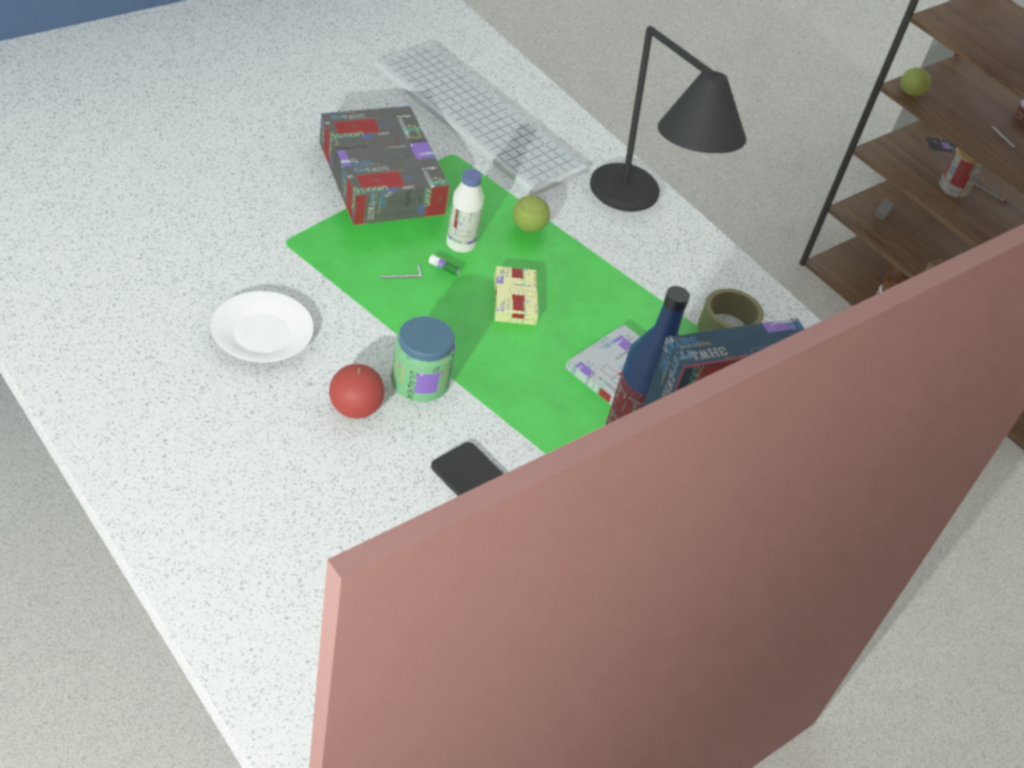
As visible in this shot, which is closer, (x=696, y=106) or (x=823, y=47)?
(x=696, y=106)

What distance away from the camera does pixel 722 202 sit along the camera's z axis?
3.586 m

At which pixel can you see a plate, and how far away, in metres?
(262, 326), 1.874 metres

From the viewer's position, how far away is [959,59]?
10.446 feet

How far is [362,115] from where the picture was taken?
215.8 cm

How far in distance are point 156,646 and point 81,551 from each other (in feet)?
0.869

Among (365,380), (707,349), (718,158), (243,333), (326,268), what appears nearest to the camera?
(707,349)

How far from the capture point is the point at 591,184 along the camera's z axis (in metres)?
2.208

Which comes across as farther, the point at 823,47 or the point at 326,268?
the point at 823,47

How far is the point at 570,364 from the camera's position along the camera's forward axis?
190.5 cm

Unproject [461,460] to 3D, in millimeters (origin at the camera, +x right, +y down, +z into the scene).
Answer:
(-69, 104, 1756)

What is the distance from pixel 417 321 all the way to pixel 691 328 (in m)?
0.469

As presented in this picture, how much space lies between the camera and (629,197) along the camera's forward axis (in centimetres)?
219.2

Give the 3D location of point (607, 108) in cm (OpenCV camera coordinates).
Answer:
(28.2, -81.3, 381.0)

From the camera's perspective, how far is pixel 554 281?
2044 mm

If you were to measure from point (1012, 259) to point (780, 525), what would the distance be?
0.392 meters

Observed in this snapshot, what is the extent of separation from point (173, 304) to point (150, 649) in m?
0.810

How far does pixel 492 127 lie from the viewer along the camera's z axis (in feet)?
7.444
